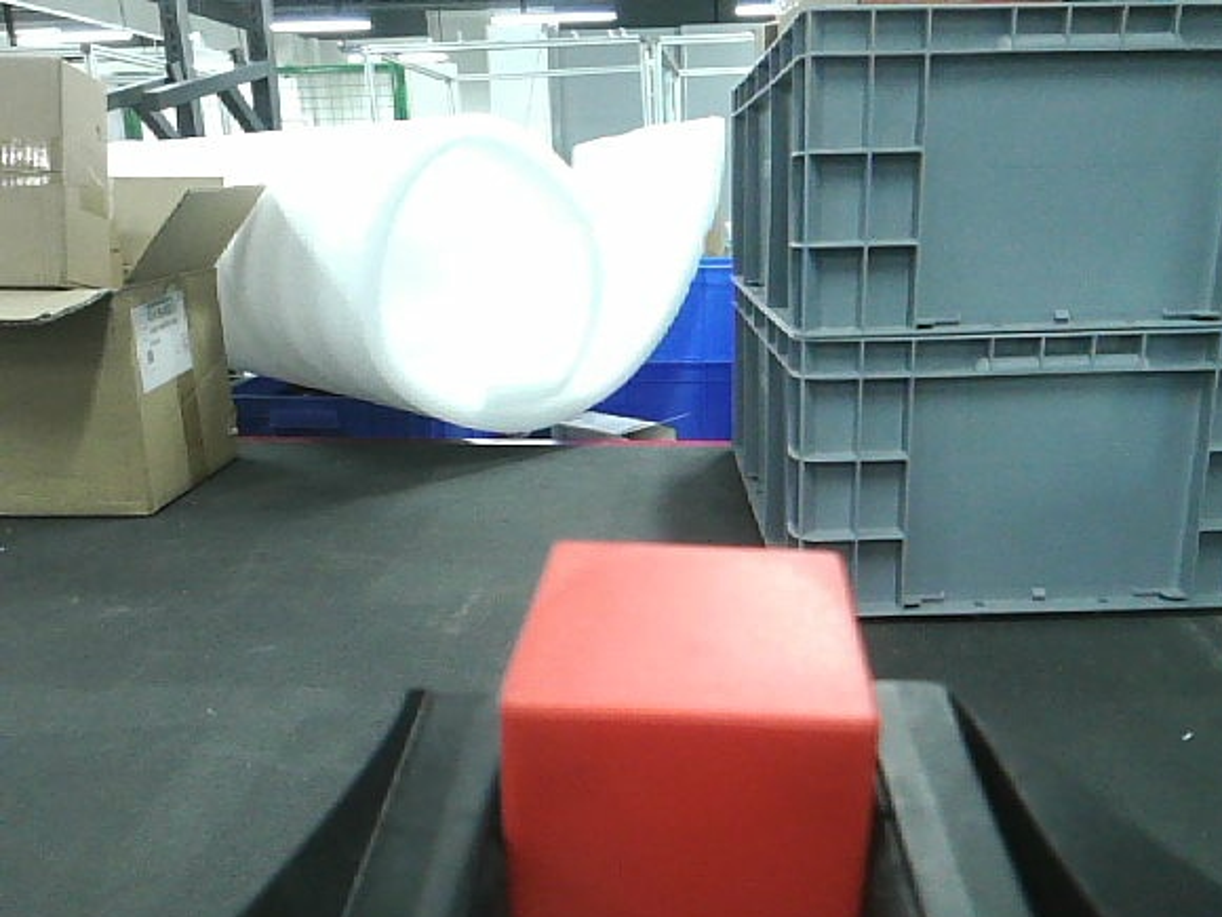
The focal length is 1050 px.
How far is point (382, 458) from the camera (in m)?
1.399
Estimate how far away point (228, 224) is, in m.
1.247
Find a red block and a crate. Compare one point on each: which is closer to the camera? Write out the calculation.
Red block: pixel (690, 705), depth ≈ 8.7 cm
Crate: pixel (1056, 469), depth ≈ 82.9 cm
Depths: 8.7 < 82.9
Closer: red block
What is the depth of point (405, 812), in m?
0.094
